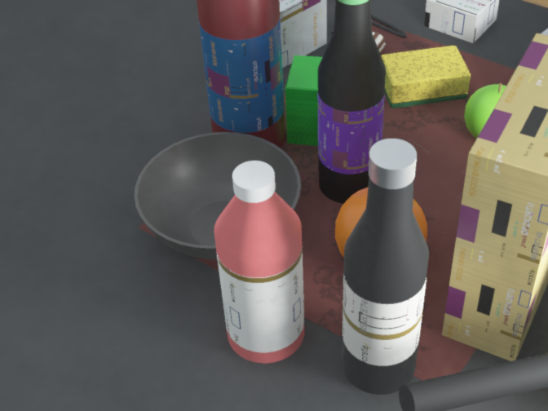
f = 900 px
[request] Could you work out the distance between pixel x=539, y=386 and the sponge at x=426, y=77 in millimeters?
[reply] 432 millimeters.
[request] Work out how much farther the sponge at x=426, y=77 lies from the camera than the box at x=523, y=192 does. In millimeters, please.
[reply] 342 millimeters.
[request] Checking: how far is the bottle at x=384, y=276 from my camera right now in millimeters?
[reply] 620 millimeters.
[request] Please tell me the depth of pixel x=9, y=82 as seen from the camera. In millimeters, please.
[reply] 1035 millimeters.
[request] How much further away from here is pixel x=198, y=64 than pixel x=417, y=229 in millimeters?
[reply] 423 millimeters.
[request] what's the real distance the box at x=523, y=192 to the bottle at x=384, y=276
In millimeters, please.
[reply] 110 millimeters.
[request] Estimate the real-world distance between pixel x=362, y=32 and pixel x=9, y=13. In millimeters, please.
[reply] 571 millimeters.
